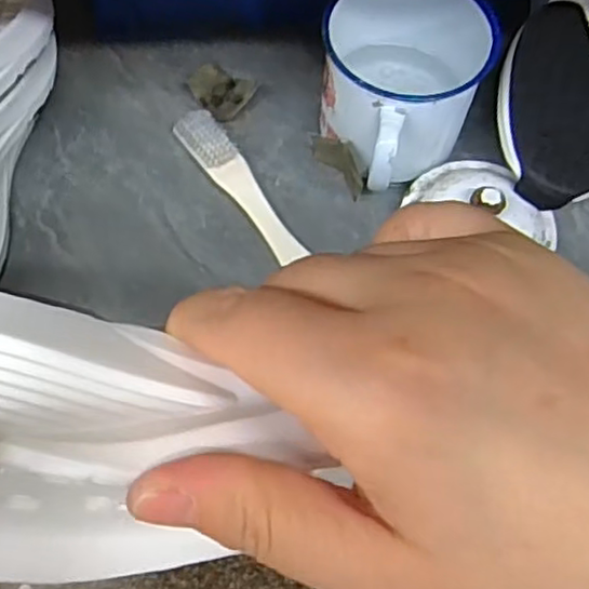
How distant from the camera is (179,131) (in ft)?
1.659

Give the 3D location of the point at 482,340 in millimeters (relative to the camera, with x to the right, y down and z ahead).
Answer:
(35, 9, 130)

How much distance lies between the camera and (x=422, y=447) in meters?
0.124

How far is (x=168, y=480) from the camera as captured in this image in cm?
14.0

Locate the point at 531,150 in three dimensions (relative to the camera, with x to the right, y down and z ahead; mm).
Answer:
(150, -91, 455)

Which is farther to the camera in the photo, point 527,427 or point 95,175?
point 95,175

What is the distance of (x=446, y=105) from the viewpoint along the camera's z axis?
442 mm

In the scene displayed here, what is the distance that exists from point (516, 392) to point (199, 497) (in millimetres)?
64

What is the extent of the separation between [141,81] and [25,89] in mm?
106

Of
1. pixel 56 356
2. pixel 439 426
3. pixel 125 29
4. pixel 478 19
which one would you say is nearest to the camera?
pixel 439 426

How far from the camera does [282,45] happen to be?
1.790 ft

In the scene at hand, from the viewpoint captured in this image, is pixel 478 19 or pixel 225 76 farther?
pixel 225 76

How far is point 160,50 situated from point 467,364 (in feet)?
1.608

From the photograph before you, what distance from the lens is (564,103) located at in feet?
1.521

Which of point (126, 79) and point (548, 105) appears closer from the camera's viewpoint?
point (548, 105)

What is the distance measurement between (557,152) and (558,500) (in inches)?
14.75

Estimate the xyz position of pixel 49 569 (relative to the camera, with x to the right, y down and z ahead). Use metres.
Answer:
(-0.071, 0.079, 0.198)

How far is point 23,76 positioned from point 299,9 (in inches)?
8.20

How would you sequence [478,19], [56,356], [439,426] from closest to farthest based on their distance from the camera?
[439,426]
[56,356]
[478,19]

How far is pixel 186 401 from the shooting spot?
160 mm

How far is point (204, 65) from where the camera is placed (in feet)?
1.772

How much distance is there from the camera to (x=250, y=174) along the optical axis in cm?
49.1

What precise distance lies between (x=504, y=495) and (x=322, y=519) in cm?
3.5
